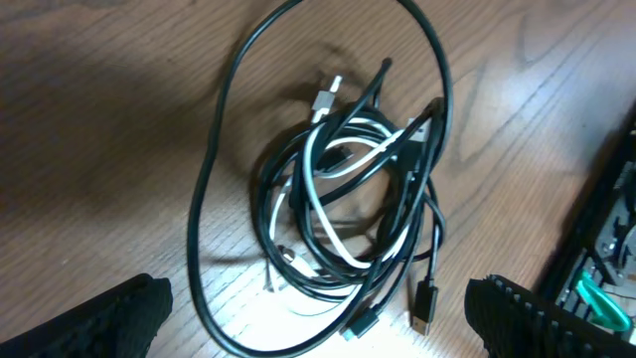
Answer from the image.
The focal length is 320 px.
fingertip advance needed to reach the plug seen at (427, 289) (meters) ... 0.106
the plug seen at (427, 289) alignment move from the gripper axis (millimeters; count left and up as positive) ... [-80, -105]
